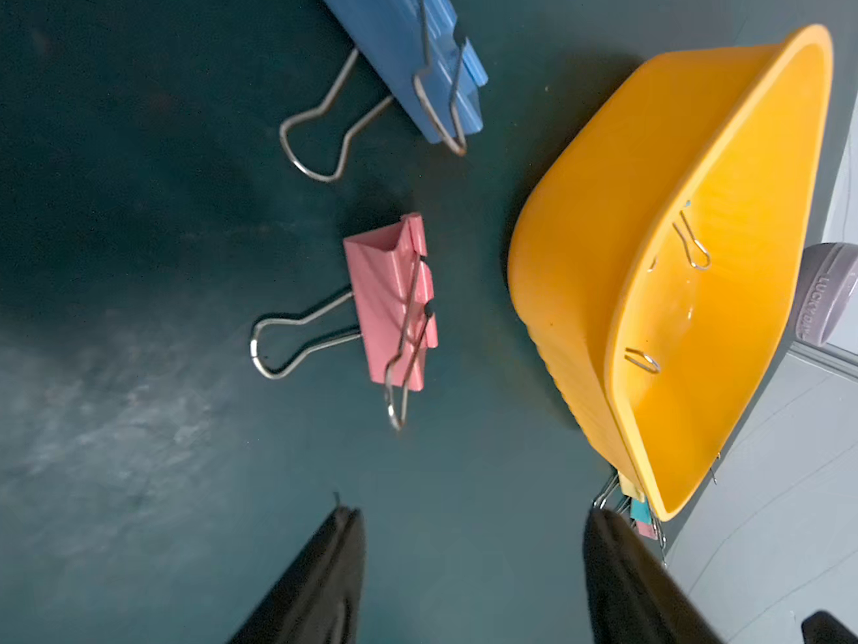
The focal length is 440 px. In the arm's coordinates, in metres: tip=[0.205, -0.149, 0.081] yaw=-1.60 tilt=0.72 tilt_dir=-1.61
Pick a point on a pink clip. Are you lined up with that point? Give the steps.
Pink clip: at (392, 301)
Spot straight below the gripper: (328, 367)
Gap right in the image ≈ 0.018 m
Gap up in the image ≈ 0.023 m
Image right, in the arm's axes = (cos(yaw), sin(yaw)) = (cos(-1.60), sin(-1.60)) = (-0.029, -1.000)
Image up, in the arm's axes = (-sin(yaw), cos(yaw)) = (1.000, -0.029)
Move = gap right · image right + gap up · image up = 0.018 · (-0.029, -1.000) + 0.023 · (1.000, -0.029) = (0.022, -0.019) m
New position = tip + move = (0.205, -0.149) + (0.022, -0.019) = (0.227, -0.168) m
Length of the move = √(0.022² + (-0.019)²) = 0.029 m
Lined up (within 0.02 m)? 0.029 ≥ 0.02, so no
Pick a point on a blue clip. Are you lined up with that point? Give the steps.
Blue clip: at (399, 22)
Spot straight below the gripper: (328, 367)
Gap right in the image ≈ 0.027 m
Gap up in the image ≈ 0.094 m
Image right, in the arm's axes = (cos(yaw), sin(yaw)) = (cos(-1.60), sin(-1.60)) = (-0.029, -1.000)
Image up, in the arm's axes = (-sin(yaw), cos(yaw)) = (1.000, -0.029)
Move = gap right · image right + gap up · image up = 0.027 · (-0.029, -1.000) + 0.094 · (1.000, -0.029) = (0.093, -0.030) m
New position = tip + move = (0.205, -0.149) + (0.093, -0.030) = (0.298, -0.179) m
Length of the move = √(0.093² + (-0.030)²) = 0.098 m
Lined up (within 0.02 m)? 0.098 ≥ 0.02, so no
